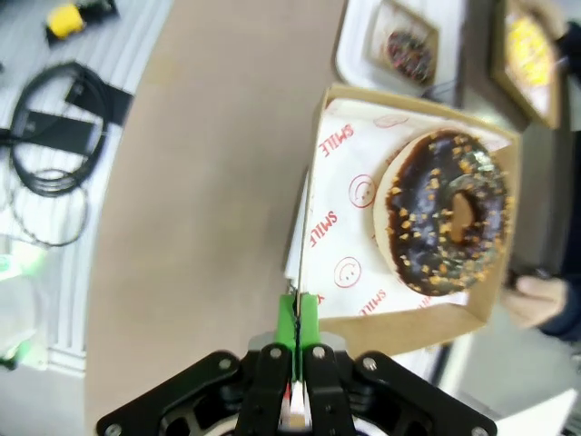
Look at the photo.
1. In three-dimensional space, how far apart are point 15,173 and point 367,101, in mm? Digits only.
598
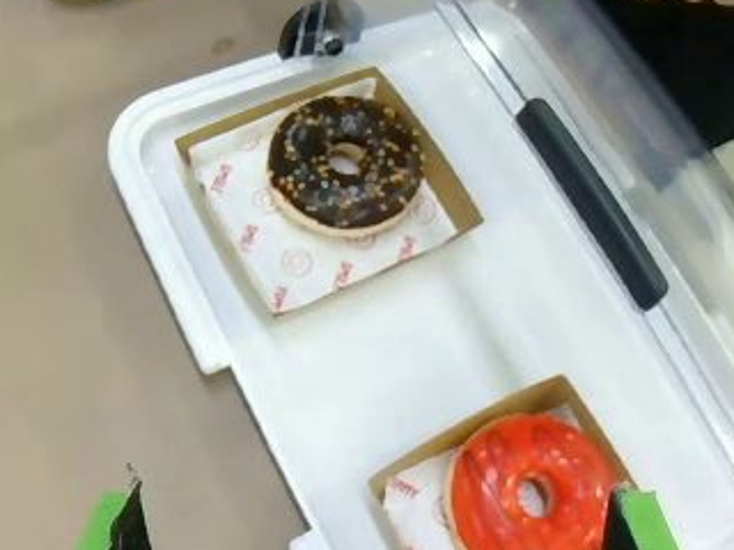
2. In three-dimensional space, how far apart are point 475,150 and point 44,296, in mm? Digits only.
289
